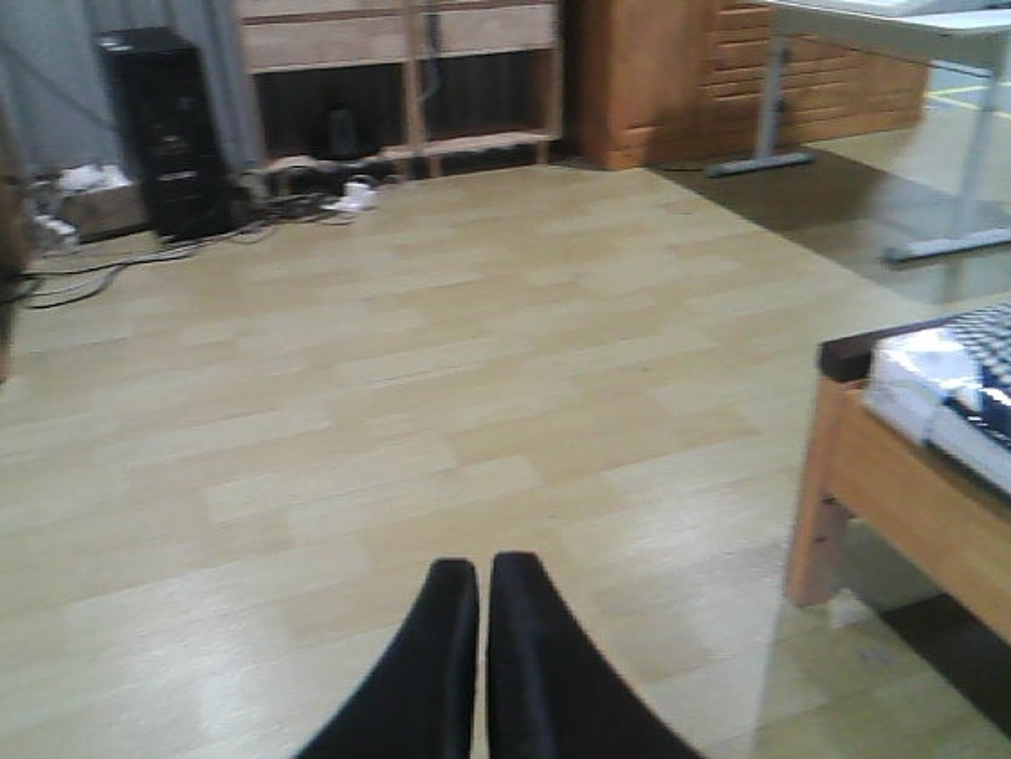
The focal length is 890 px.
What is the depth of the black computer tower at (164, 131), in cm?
268.0
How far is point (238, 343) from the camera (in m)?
2.270
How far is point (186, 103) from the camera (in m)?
2.714
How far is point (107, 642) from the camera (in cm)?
136.0
